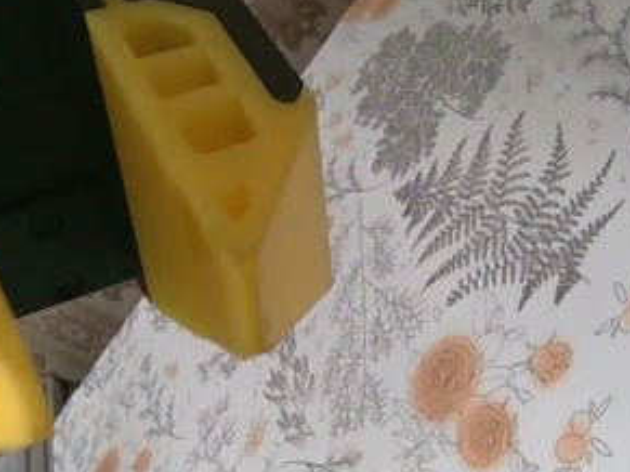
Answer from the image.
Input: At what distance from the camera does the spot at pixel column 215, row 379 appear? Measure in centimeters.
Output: 54.2 cm
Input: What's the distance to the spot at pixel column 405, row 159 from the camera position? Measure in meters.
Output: 0.491 m
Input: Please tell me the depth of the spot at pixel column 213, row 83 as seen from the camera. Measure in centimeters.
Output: 13.4 cm
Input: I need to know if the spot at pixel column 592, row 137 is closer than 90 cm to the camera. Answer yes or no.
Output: yes
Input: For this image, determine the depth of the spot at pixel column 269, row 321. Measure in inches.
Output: 4.3 in
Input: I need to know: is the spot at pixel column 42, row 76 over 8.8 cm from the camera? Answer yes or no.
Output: yes
